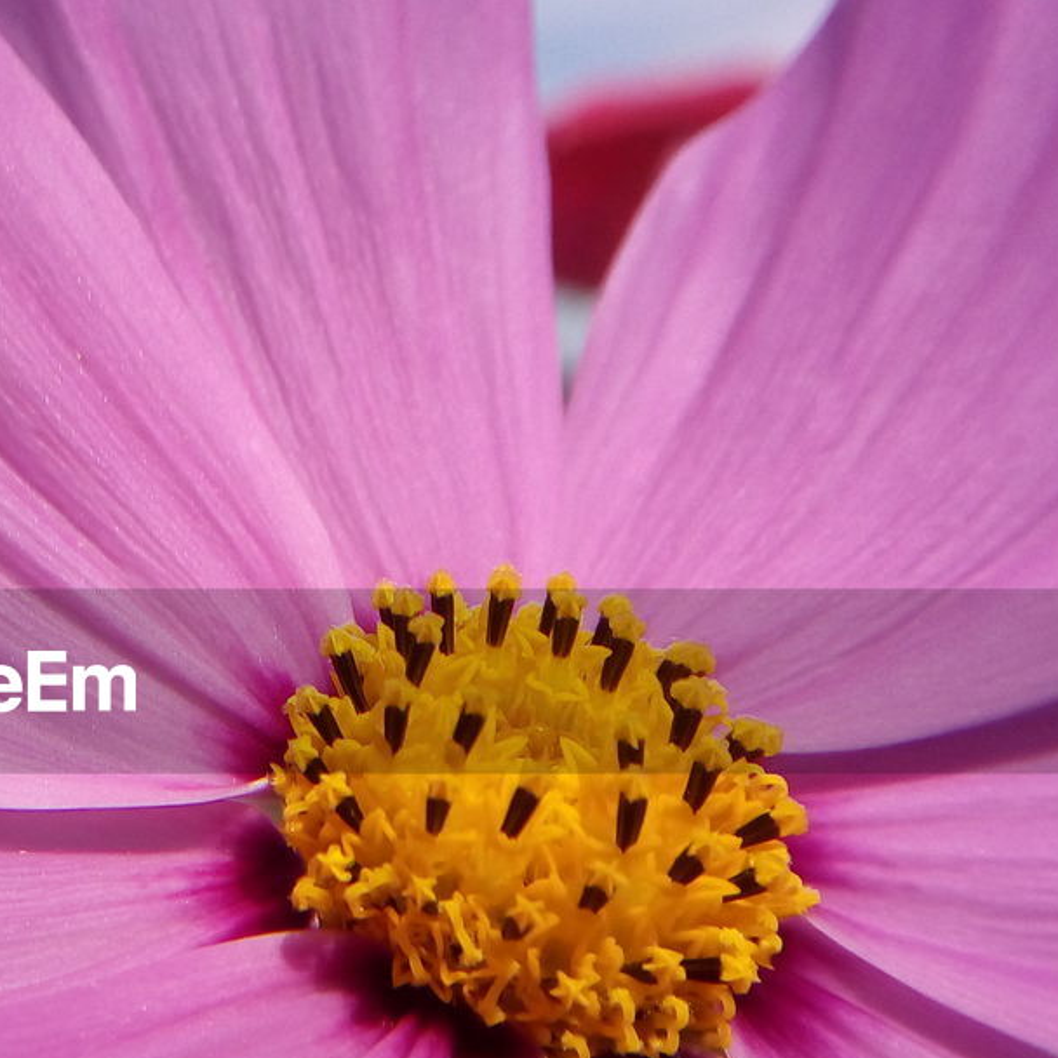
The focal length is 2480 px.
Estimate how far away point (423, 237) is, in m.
0.07
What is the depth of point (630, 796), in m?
0.06
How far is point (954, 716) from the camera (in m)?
0.07
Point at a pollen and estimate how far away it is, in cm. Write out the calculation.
Location: (542, 816)
Edges: (324, 653), (764, 968)
Apparent size = sqrt((764 - 324)^2 + (968 - 653)^2) = 541 px
Physical size: about 1.4 cm
Distance = focal length * physical size / apparent size = 2480 * 1.4 / 541 = 6.4 cm
